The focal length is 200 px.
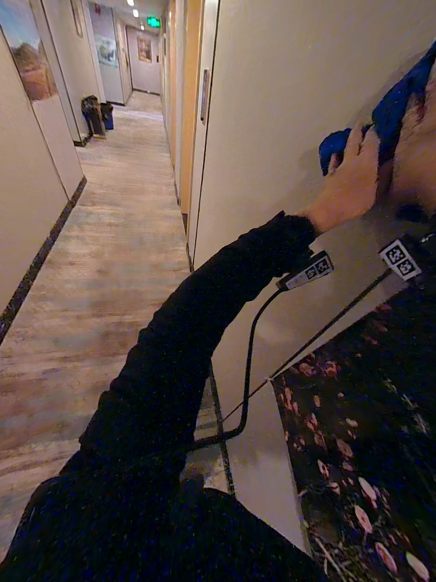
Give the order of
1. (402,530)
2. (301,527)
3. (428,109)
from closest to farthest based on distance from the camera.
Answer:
(428,109) → (402,530) → (301,527)

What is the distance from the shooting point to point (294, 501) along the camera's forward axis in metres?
0.44

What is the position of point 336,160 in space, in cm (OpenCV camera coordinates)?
(18.4, -20.3, 30.4)

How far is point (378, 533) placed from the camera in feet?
0.97

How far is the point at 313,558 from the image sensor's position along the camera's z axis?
0.38 m

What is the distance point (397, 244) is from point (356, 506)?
1.434ft

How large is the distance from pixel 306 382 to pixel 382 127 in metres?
0.46

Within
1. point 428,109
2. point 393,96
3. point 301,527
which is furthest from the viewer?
point 301,527

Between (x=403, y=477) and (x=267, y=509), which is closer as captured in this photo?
(x=403, y=477)

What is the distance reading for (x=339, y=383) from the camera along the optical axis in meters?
0.36

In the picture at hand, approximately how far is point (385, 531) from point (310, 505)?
0.560ft

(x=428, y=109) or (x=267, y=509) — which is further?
(x=267, y=509)

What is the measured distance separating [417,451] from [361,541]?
225mm

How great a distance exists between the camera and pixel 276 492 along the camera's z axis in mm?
462

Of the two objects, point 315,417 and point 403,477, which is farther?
point 315,417

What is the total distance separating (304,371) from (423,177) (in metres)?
0.39

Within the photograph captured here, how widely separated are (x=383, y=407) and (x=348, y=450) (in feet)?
0.41

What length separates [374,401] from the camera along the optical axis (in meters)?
0.30

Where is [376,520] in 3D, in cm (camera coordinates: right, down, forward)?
(24.3, 35.1, 29.9)

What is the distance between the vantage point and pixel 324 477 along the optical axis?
0.40m

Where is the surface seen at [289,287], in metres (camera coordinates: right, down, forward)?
(0.093, -0.005, 0.253)

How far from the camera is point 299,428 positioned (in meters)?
0.47

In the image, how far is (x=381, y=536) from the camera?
293mm
